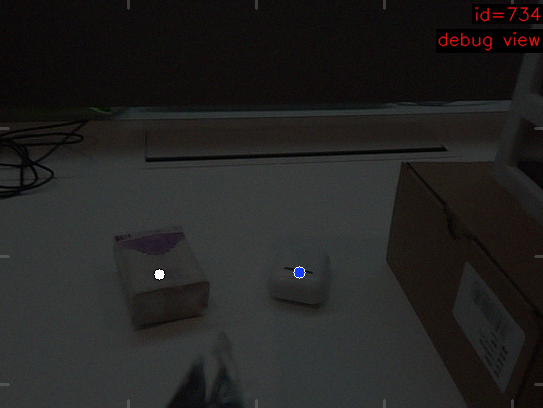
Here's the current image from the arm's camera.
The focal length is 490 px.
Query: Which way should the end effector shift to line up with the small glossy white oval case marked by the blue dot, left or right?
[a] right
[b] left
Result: a
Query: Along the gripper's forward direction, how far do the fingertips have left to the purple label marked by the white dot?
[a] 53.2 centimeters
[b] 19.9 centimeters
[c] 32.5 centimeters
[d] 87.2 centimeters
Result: b
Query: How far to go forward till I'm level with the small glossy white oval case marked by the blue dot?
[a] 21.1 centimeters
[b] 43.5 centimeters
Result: a
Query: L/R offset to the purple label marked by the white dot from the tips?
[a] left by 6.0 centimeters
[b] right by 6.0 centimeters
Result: a
